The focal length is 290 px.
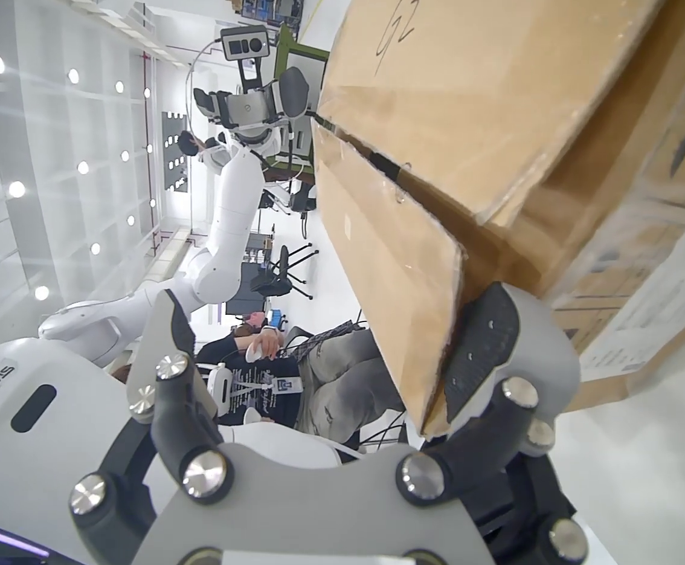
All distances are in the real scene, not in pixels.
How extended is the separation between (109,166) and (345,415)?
647.7cm

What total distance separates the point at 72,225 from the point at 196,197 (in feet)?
7.44

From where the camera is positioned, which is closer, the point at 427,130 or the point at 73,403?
the point at 427,130

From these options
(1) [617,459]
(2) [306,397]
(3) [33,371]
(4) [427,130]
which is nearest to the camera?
(4) [427,130]

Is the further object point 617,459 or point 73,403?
point 73,403

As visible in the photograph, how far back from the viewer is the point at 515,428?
6.6 centimetres

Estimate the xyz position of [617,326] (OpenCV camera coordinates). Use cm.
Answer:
(12.2, 2.0, 12.5)

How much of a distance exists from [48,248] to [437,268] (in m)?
5.99

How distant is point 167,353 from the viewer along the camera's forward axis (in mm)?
86

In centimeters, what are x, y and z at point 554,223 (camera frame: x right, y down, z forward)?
(6.9, -1.9, 9.2)

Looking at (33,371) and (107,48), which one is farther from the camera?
(107,48)

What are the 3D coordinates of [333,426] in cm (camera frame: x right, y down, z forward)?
(-3.5, 47.9, 95.4)

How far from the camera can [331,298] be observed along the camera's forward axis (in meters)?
2.81

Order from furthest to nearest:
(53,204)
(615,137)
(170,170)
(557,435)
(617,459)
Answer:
(170,170) > (53,204) > (557,435) > (617,459) > (615,137)

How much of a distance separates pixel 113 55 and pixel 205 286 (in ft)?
22.46

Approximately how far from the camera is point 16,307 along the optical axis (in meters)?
3.60

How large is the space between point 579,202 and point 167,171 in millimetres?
7419

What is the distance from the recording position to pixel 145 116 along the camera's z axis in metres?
5.64

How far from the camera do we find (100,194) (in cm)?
481.5

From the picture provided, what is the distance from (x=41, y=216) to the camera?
12.413 ft

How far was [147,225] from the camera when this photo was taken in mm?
6048

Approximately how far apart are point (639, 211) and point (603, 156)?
20 mm

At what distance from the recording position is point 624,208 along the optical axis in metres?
0.08
